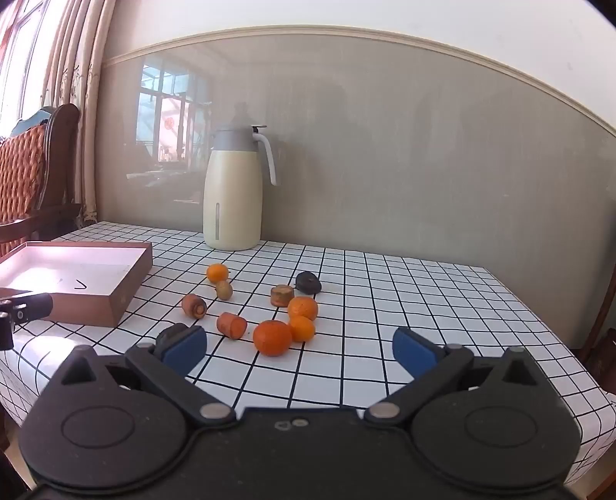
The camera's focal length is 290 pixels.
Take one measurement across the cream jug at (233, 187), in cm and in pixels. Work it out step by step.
Actual span ≈ 12.8 cm
Edges: (204, 184), (262, 190)
Span in the image = √((262 − 204)² + (190 − 184)²) = 58 px
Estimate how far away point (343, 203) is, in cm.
68.8
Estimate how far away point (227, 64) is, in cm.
61.1
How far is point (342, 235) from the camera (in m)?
0.713
